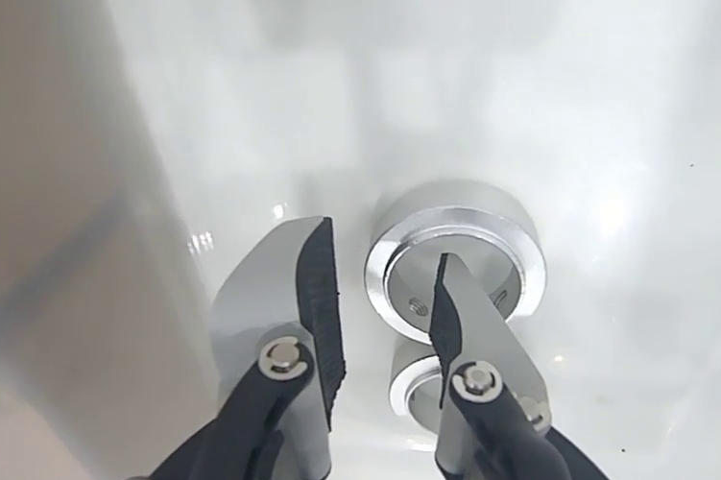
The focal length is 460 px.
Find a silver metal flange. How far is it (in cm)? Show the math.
Pixel: (471, 220)
Edge pixels: (365, 280), (535, 233)
Apparent size = √((535 − 365)² + (280 − 233)²) = 176 px
Actual size ≈ 4.8 cm
Depth = focal length × actual size ÷ apparent size = 460 × 4.8 ÷ 176 = 12.5 cm
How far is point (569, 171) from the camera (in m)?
0.117
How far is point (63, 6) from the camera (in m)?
0.099
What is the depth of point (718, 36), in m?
0.095
